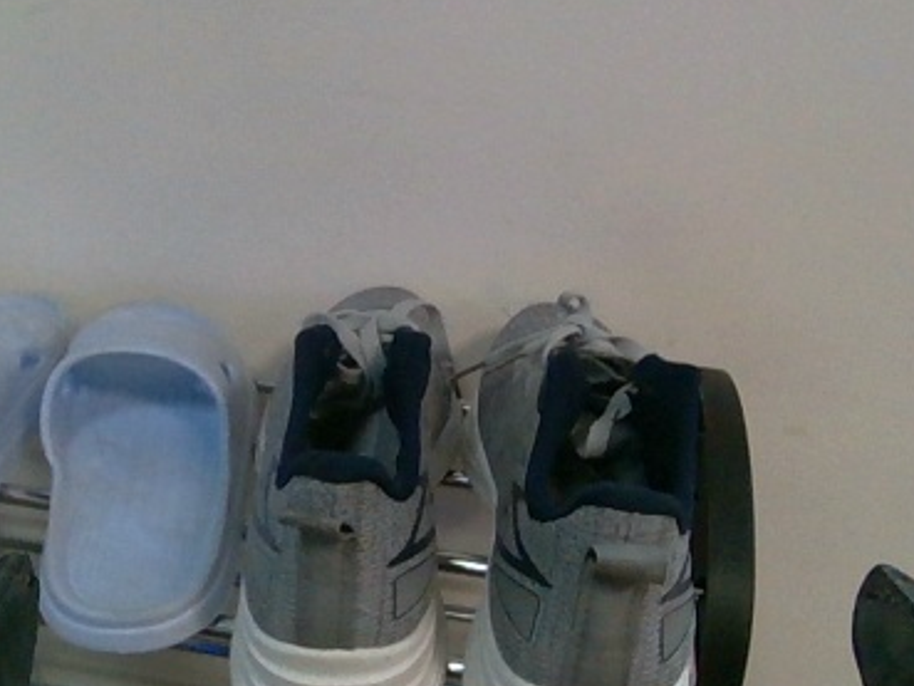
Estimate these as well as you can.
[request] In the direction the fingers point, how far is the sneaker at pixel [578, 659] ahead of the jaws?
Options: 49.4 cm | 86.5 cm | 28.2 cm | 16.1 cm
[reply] 16.1 cm
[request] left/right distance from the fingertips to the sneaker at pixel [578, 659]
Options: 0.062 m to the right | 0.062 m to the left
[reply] 0.062 m to the right
